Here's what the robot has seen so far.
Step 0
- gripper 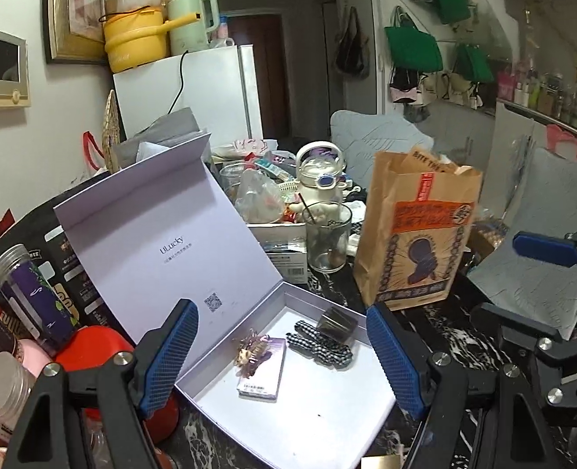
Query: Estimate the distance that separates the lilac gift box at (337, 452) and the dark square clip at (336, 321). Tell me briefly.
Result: Approximately 17.1 centimeters.
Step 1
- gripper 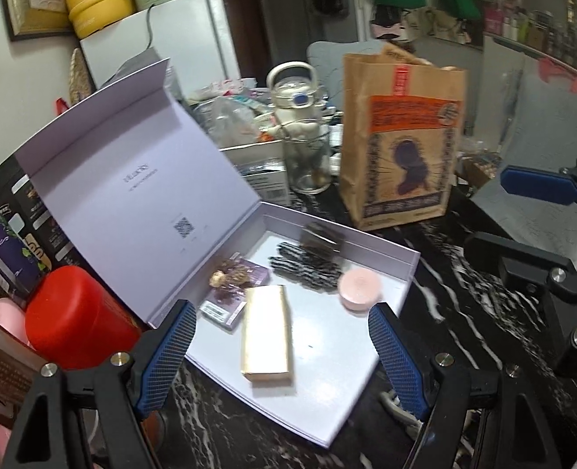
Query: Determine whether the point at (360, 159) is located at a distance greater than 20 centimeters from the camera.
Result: Yes.
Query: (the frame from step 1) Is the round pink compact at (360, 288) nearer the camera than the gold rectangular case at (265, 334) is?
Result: No.
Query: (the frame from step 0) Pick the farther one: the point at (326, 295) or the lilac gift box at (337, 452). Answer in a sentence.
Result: The point at (326, 295) is further away.
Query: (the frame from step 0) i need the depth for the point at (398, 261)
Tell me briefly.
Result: About 34.8 centimeters.
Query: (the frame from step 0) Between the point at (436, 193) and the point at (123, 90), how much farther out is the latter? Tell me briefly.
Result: Close to 40.2 centimeters.
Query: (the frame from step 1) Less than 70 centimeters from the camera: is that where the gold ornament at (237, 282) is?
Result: Yes.
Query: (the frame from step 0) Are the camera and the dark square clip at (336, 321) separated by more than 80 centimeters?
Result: No.
